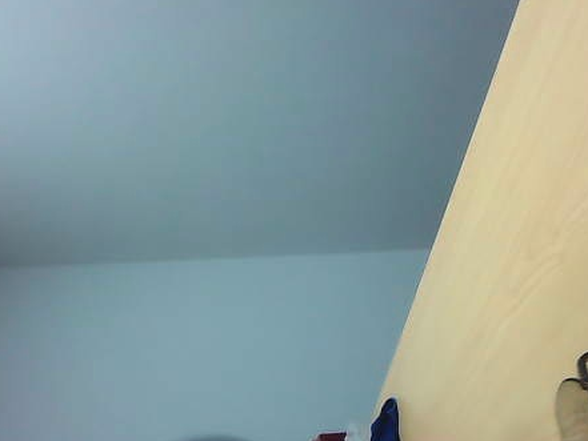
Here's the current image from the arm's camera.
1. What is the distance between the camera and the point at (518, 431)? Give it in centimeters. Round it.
approximately 61 cm
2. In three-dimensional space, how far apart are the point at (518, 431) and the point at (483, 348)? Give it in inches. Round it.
approximately 4 in
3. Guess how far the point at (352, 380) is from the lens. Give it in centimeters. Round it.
approximately 258 cm
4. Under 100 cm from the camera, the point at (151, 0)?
no
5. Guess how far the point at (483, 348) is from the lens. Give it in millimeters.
approximately 700 mm
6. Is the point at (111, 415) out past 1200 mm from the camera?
yes
